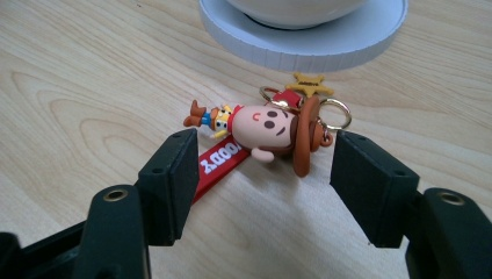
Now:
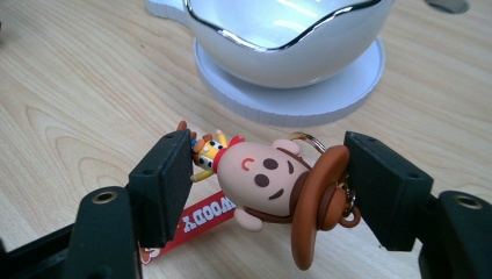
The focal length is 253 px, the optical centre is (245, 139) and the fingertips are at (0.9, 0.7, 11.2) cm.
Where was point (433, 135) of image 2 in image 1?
[470, 70]
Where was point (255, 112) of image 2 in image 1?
[277, 55]
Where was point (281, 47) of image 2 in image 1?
out of view
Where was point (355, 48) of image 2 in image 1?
out of view
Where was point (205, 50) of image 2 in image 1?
out of view
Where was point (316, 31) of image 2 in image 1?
out of view
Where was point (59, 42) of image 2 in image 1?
[44, 7]
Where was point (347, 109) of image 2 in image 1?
[376, 48]
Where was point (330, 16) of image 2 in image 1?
out of view
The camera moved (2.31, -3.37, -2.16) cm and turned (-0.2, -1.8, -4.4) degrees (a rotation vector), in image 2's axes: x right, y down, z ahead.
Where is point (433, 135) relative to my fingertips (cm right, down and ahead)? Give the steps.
In image 1: (470, 70)
Lens distortion: small
Corrected for the turn = (470, 70) rotated by (0.2, 1.8, 4.4) degrees = (490, 85)
Parallax in x = 490 - 433 = 57 px
Pixels from centre = 490 - 245 = 245 px
Depth = (focal length * move right - pixels from centre * move ahead) / parallax = (253 * 2.31 - 245 * (-2.16)) / 57 = (584.43 - (-529.2)) / 57 = 1113.63 / 57 = 19.5 cm
Right of the camera = (x - centre x) * depth / focal length = (433 - 245) * 19.5 / 253 = 14.5 cm
Down from the camera = (y - centre y) * depth / focal length = (135 - 139) * 19.5 / 253 = -0.3 cm
Offset = (right, down, depth) - fingertips = (14.5, -0.3, 19.5) - (0.9, 0.7, 11.2) = (13.6, -1.0, 8.3) cm
Would the fingertips close on that exact spot? no
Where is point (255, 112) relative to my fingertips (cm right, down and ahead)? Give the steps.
In image 1: (277, 55)
Lens distortion: small
Corrected for the turn = (277, 55) rotated by (0.2, 1.8, 4.4) degrees = (292, 57)
Parallax in y = 57 - 112 = -55 px
Pixels from centre = 57 - 139 = -82 px
Depth = (focal length * move down - pixels from centre * move ahead) / parallax = (253 * (-3.37) - (-82) * (-2.16)) / (-55) = (-852.61 - 177.12) / (-55) = -1029.73 / (-55) = 18.7 cm
Right of the camera = (x - centre x) * depth / focal length = (255 - 245) * 18.7 / 253 = 0.7 cm
Down from the camera = (y - centre y) * depth / focal length = (112 - 139) * 18.7 / 253 = -2.0 cm
Offset = (right, down, depth) - fingertips = (0.7, -2.0, 18.7) - (0.9, 0.7, 11.2) = (-0.2, -2.7, 7.5) cm
Would the fingertips close on that exact spot? no
